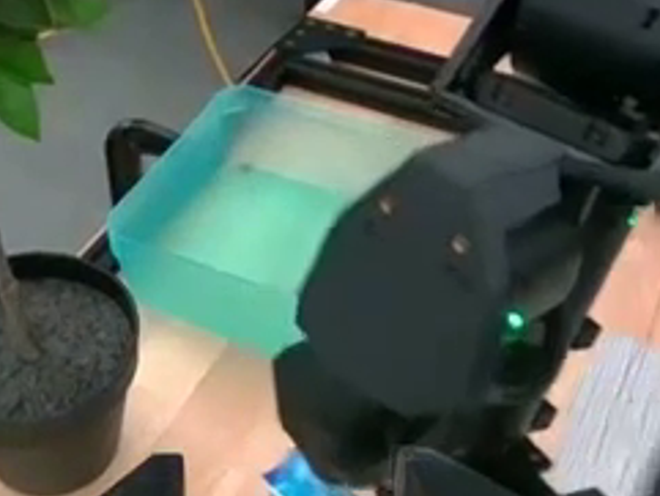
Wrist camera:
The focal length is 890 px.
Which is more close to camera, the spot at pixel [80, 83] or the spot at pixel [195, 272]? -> the spot at pixel [195, 272]
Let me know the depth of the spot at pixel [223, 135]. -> 69.3 cm
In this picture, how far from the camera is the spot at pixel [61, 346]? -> 46.3 cm
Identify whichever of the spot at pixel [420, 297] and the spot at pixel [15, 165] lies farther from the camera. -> the spot at pixel [15, 165]
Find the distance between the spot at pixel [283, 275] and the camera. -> 63.6 cm
